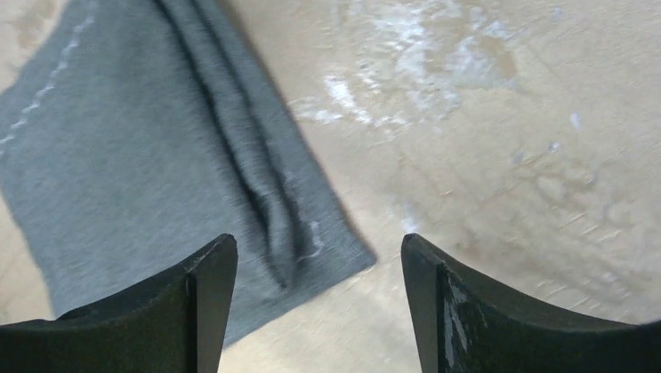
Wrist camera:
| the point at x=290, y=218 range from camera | 216 millimetres |
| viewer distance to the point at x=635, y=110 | 154 millimetres |
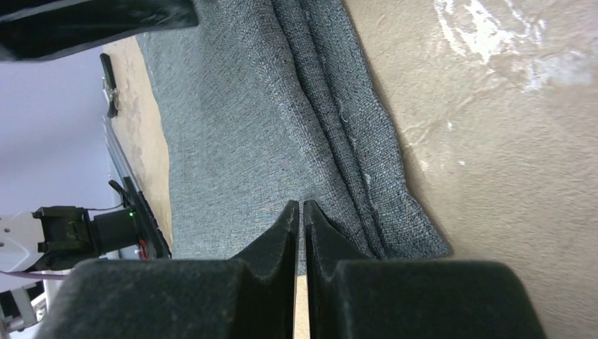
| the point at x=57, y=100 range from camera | 585 millimetres |
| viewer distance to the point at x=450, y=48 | 91 millimetres |
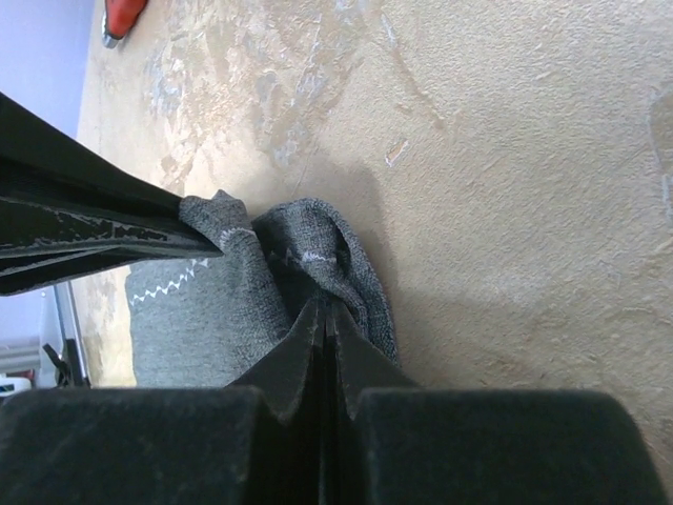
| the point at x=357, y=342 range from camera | 103 millimetres |
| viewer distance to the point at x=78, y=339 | 534 millimetres |
